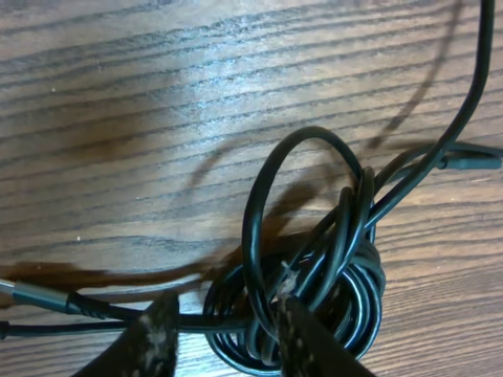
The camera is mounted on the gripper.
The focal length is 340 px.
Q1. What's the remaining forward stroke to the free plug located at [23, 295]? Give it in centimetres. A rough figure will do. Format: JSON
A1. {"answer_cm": 3}

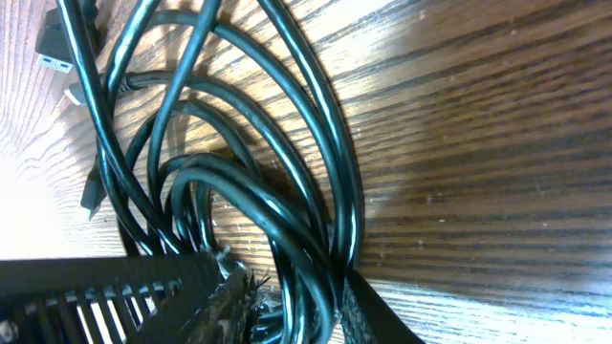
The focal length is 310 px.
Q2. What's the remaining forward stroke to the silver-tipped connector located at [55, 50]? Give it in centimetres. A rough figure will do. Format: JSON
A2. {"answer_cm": 7}

